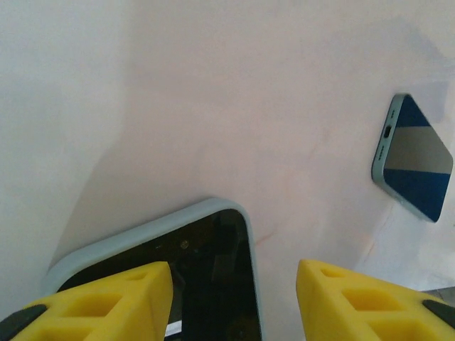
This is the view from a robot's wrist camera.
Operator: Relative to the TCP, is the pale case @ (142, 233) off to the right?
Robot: No.
